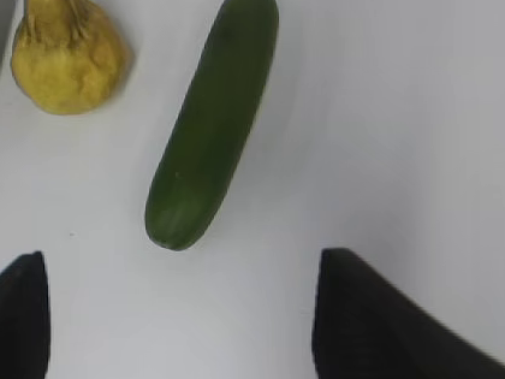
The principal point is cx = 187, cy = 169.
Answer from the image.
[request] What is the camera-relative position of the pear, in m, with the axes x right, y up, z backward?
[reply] (-0.068, 0.068, -0.328)
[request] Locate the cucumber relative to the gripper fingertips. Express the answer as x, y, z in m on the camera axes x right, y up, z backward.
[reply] (0.017, 0.060, -0.222)
